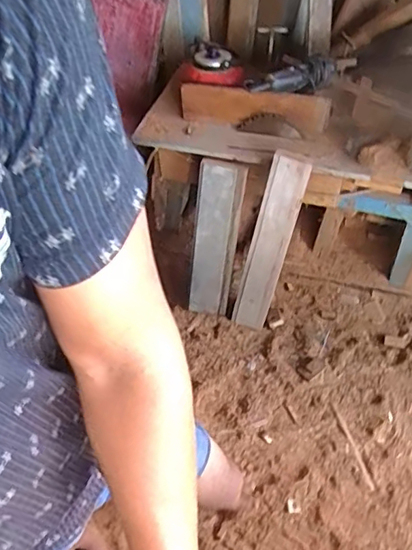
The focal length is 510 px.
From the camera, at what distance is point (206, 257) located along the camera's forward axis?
63.80 inches

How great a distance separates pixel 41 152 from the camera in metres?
0.242

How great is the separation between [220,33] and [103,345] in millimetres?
2001

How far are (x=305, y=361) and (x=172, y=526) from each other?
1271 mm

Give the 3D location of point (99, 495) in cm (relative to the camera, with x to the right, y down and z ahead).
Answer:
(-12.0, 24.9, 57.5)

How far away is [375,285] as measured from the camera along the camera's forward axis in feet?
5.791

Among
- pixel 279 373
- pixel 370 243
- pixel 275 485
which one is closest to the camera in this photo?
pixel 275 485

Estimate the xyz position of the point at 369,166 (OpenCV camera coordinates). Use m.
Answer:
(0.458, -0.303, 1.415)

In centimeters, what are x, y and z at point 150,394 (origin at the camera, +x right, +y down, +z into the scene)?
(-4.0, 8.5, 36.1)

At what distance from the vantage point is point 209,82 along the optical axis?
5.030 ft

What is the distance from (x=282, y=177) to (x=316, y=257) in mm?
458

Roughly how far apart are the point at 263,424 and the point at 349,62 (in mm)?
1171

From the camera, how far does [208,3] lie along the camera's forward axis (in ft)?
6.683

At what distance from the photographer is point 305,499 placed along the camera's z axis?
1.365 meters

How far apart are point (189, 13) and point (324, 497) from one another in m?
1.875

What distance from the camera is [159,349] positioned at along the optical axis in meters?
0.364

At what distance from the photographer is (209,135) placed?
1.604 metres

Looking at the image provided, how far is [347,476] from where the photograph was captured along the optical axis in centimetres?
140.2

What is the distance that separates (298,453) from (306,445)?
0.034 metres

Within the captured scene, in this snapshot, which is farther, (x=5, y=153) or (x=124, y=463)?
(x=124, y=463)

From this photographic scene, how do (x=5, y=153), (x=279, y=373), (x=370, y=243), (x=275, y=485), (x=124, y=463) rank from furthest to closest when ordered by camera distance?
(x=370, y=243) > (x=279, y=373) > (x=275, y=485) > (x=124, y=463) > (x=5, y=153)

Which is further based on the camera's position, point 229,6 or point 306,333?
point 229,6

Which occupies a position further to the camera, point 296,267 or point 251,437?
point 296,267
